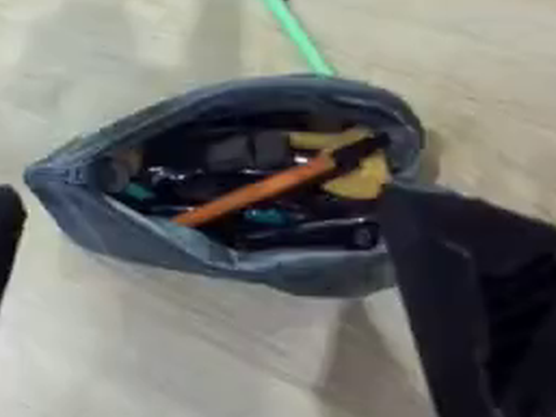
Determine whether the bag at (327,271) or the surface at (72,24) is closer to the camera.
the bag at (327,271)
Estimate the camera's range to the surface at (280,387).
46.5 cm
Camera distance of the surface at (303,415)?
45.9 cm
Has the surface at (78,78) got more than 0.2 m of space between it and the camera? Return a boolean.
true
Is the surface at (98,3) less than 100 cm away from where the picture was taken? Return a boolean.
true
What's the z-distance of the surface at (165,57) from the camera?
52.4 cm
